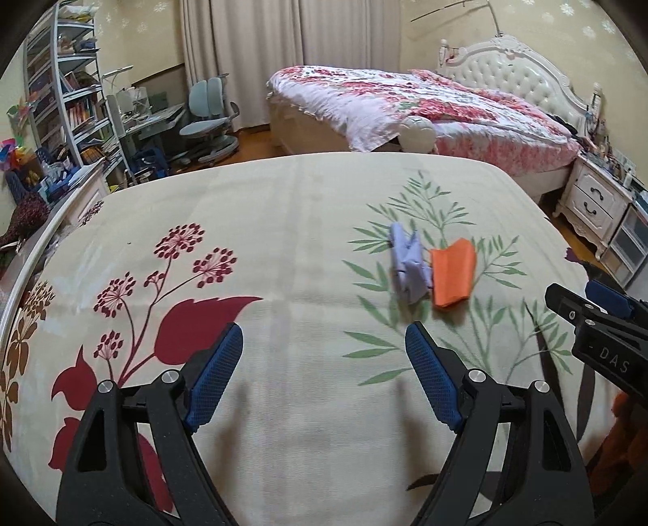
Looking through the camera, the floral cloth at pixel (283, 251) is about 19.7 cm away.
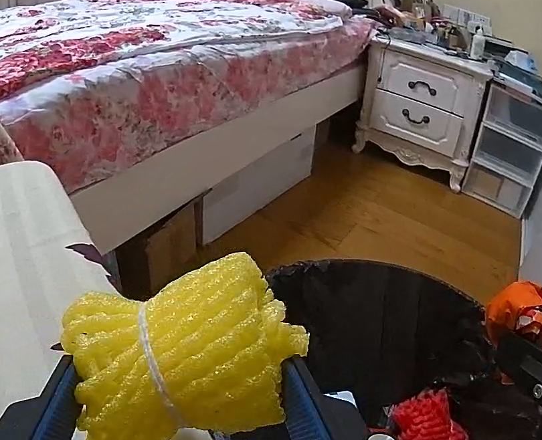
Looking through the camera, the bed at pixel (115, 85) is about 65.9 cm away.
